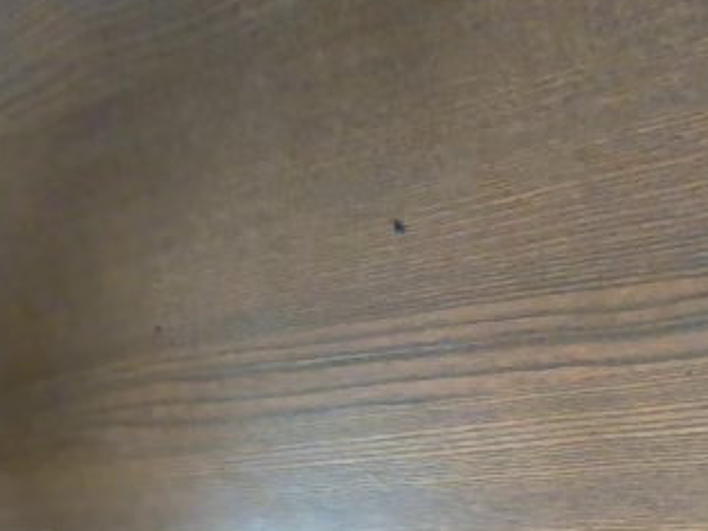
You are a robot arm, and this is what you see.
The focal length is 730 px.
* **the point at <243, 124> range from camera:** 33 centimetres.
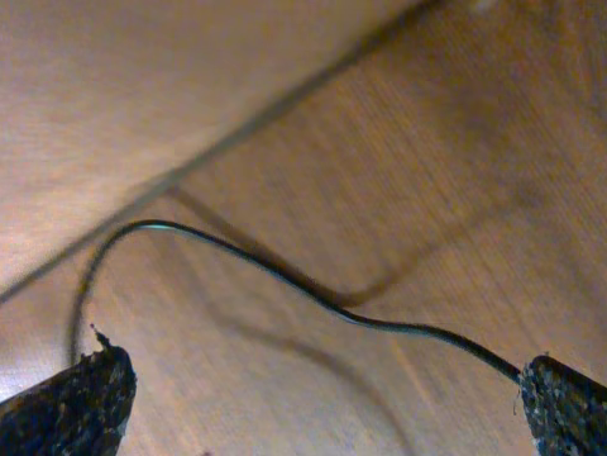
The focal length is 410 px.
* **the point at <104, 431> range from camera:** 9 centimetres.
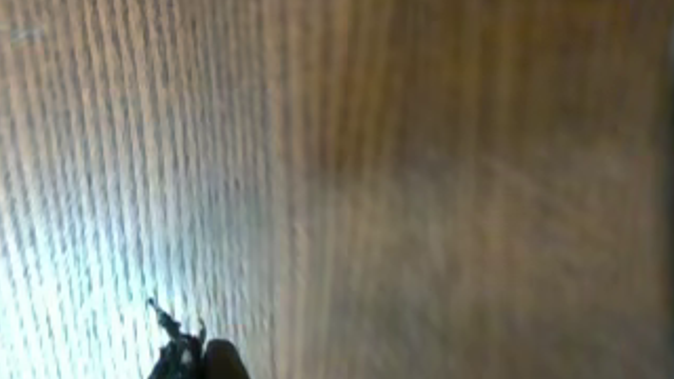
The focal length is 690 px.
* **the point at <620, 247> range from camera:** 11 centimetres.
